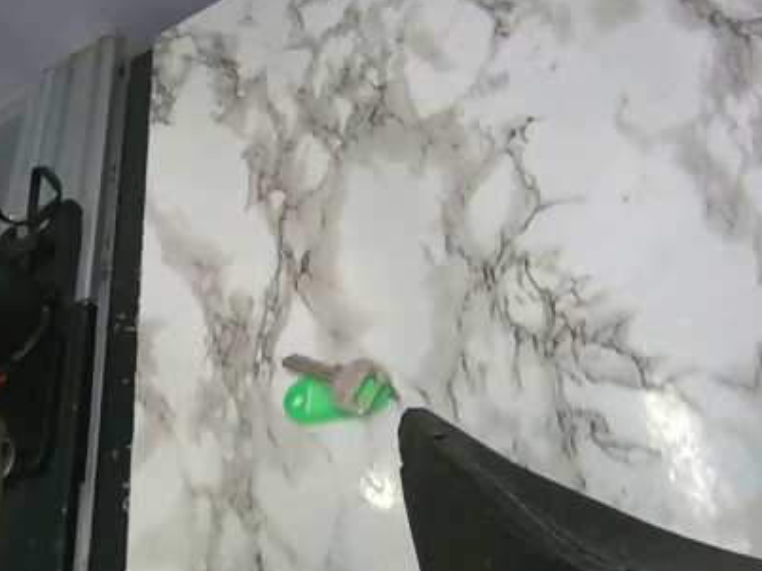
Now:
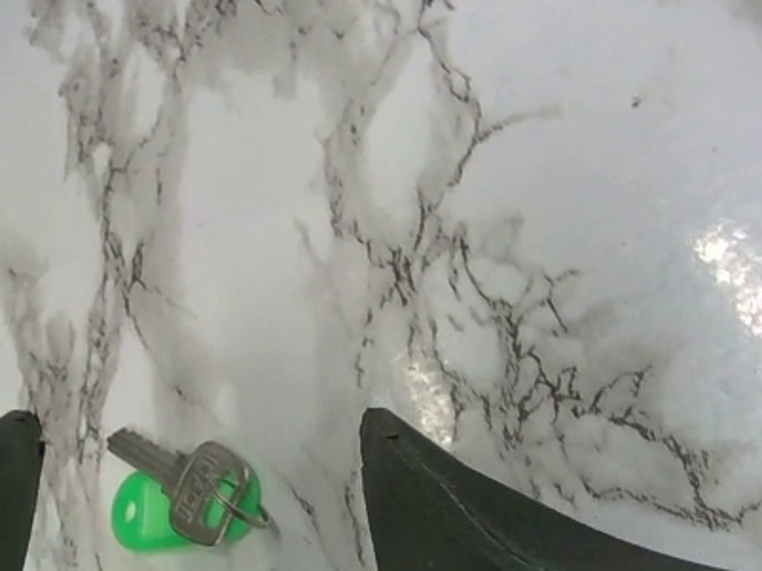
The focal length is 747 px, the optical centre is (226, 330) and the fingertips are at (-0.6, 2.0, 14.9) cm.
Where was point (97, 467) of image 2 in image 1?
[270, 378]
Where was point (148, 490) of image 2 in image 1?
[312, 388]
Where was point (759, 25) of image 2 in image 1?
[687, 170]
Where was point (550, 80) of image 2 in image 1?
[580, 184]
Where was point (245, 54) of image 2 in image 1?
[389, 149]
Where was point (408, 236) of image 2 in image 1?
[493, 255]
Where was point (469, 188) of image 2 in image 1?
[531, 233]
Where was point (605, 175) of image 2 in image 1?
[607, 232]
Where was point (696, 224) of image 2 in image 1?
[651, 258]
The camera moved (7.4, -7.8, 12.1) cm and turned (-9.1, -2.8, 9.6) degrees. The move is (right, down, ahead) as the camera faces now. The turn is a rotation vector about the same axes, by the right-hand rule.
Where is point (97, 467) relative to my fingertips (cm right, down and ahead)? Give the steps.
In image 1: (270, 378)
Lens distortion: small
Without the rotation = (270, 378) rotated by (9.1, 2.8, -9.6) degrees = (304, 248)
Parallax in y = 248 − 467 = -219 px
Pixels from centre = 248 − 330 = -82 px
Depth = (focal length × move down − pixels from centre × move ahead) ÷ parallax = (747 × (-7.8) − (-82) × 12.1) ÷ (-219) = (-5826.6 − (-992.2)) ÷ (-219) = -4834.4 ÷ (-219) = 22.1 cm
Right of the camera = (x − centre x) × depth ÷ focal length = (97 − 226) × 22.1 ÷ 747 = -3.8 cm
Down from the camera = (y − centre y) × depth ÷ focal length = (467 − 330) × 22.1 ÷ 747 = 4.1 cm
Offset = (right, down, depth) − fingertips = (-3.8, 4.1, 22.1) − (-0.6, 2.0, 14.9) = (-3.2, 2.1, 7.2) cm
Between the fingers? no
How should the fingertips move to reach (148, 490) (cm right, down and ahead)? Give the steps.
In image 1: (312, 388)
Lens distortion: small
Without the rotation = (312, 388) rotated by (9.1, 2.8, -9.6) degrees = (348, 251)
Parallax in y = 251 − 490 = -239 px
Pixels from centre = 251 − 330 = -79 px
Depth = (focal length × move down − pixels from centre × move ahead) ÷ parallax = (747 × (-7.8) − (-79) × 12.1) ÷ (-239) = (-5826.6 − (-955.9)) ÷ (-239) = -4870.7 ÷ (-239) = 20.4 cm
Right of the camera = (x − centre x) × depth ÷ focal length = (148 − 226) × 20.4 ÷ 747 = -2.1 cm
Down from the camera = (y − centre y) × depth ÷ focal length = (490 − 330) × 20.4 ÷ 747 = 4.4 cm
Offset = (right, down, depth) − fingertips = (-2.1, 4.4, 20.4) − (-0.6, 2.0, 14.9) = (-1.5, 2.4, 5.5) cm
Between the fingers? no
